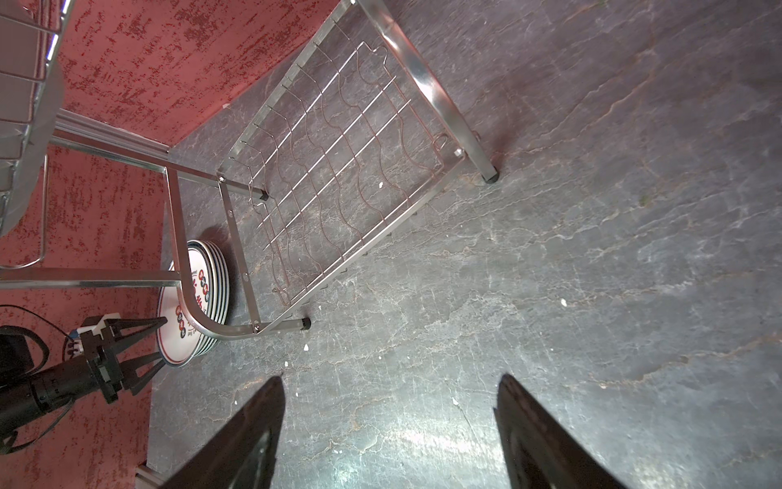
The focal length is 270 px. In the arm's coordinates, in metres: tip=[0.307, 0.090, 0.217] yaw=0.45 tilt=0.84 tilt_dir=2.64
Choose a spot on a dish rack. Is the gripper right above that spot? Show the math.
Dish rack: at (356, 141)
Going straight down, the gripper lands at: (501, 333)
Gap right in the picture ≈ -0.177 m
Gap up in the picture ≈ 0.233 m
Picture right, in the arm's axes = (cos(yaw), sin(yaw)) = (cos(0.45), sin(0.45)) = (0.900, 0.435)
Picture up, in the arm's axes = (-sin(yaw), cos(yaw)) = (-0.435, 0.900)
Move = gap right * picture right + gap up * picture up = -0.177 * (0.900, 0.435) + 0.233 * (-0.435, 0.900) = (-0.261, 0.133) m
Goal = tip + move = (0.307, 0.090) + (-0.261, 0.133) = (0.046, 0.223) m
Distance to move = sqrt((-0.261)^2 + 0.133^2) = 0.293 m
Lined up (within 0.02 m)? 0.293 >= 0.02, so no
